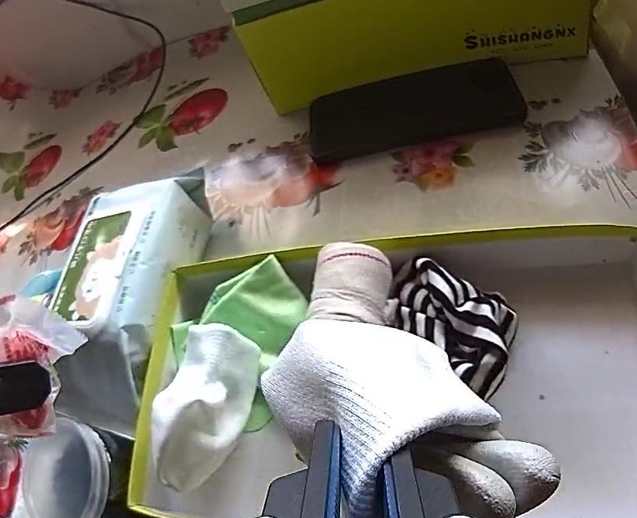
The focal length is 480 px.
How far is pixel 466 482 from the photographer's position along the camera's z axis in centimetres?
9.8

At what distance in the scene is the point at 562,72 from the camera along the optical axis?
1.085 ft

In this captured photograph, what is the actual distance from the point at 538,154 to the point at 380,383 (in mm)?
245

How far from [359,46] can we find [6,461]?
0.44m

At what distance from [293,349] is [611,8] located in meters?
0.38

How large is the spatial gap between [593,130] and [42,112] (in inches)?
26.66

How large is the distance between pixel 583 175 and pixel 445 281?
0.14m

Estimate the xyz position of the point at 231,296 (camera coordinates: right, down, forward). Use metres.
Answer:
(-0.050, 0.021, 0.272)

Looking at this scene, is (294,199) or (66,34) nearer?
(294,199)

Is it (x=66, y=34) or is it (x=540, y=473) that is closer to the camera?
(x=540, y=473)

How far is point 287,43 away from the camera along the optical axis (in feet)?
1.12

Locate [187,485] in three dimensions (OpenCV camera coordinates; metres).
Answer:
(-0.067, 0.110, 0.211)

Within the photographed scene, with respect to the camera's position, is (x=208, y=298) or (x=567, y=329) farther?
(x=208, y=298)

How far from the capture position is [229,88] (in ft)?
1.51

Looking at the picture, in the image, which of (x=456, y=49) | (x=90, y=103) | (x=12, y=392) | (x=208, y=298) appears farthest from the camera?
(x=90, y=103)

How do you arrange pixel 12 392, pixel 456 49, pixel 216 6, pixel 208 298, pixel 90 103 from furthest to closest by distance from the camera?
pixel 90 103, pixel 216 6, pixel 456 49, pixel 208 298, pixel 12 392

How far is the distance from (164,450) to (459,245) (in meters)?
0.18

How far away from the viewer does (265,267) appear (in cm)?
27.2

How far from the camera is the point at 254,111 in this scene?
0.42 m

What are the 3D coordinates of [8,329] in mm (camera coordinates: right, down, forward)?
(-117, 23, 150)

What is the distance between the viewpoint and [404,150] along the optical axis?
1.093 feet

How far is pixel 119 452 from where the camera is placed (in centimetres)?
24.6

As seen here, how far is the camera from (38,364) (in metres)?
0.15
